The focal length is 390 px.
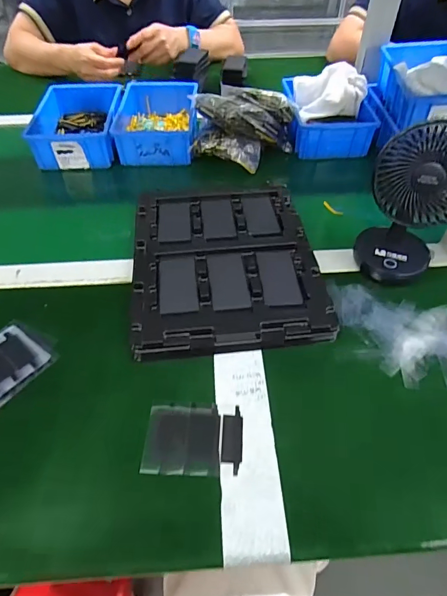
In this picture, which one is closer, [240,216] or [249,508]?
[249,508]

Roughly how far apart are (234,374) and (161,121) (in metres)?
0.518

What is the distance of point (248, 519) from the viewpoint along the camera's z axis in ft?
1.035

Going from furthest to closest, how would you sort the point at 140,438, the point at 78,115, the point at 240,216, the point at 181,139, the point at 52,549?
the point at 78,115 > the point at 181,139 > the point at 240,216 > the point at 140,438 > the point at 52,549

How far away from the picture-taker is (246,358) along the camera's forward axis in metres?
0.417

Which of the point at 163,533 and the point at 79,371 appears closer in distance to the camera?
the point at 163,533

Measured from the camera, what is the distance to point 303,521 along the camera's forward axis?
31.2 centimetres

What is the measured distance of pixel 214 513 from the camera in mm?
318

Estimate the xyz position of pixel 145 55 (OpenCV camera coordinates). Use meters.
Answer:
(-0.176, -0.549, 0.885)

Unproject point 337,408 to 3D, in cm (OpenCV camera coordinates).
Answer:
(10.8, 10.6, 37.3)

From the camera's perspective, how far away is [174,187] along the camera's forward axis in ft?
2.276

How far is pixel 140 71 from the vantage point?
95.7cm

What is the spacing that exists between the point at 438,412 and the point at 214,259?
0.291 meters

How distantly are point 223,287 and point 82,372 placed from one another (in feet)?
0.582

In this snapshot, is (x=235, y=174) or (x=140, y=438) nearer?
(x=140, y=438)

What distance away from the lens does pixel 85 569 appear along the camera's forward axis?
11.53 inches

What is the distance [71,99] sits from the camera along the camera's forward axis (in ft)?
2.520

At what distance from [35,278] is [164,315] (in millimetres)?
195

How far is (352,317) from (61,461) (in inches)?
13.16

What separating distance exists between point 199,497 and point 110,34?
3.742 ft

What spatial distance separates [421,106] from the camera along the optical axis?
60.8 cm

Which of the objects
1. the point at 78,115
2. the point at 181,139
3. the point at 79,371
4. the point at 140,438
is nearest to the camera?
the point at 140,438

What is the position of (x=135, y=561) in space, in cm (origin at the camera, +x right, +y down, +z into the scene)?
(-6.7, 20.1, 30.0)
